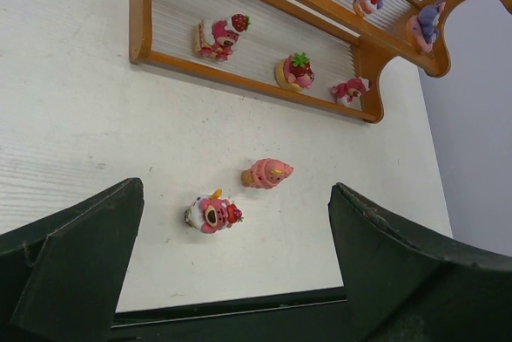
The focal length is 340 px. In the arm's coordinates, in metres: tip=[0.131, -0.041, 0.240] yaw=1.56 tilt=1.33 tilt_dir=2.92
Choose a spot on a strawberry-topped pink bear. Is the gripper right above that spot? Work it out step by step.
Strawberry-topped pink bear: pixel (216, 38)
Where the gripper would land: (89, 235)
Offset right in the picture ≈ 0.097 m
Offset up in the picture ≈ 0.242 m
Picture right, in the arm's axes = (cos(yaw), sin(yaw)) = (cos(1.56), sin(1.56)) = (0.011, 1.000)
Picture up, in the arm's axes = (-sin(yaw), cos(yaw)) = (-1.000, 0.011)
Move = offset right × picture right + offset up × picture up = 0.097 × (0.011, 1.000) + 0.242 × (-1.000, 0.011) = (-0.241, 0.100) m
Target = tip + move = (0.131, -0.041) + (-0.241, 0.100) = (-0.110, 0.059) m
Distance to move = √((-0.241)² + 0.100²) = 0.261 m
Lined up (within 0.02 m)? 0.261 ≥ 0.02, so no
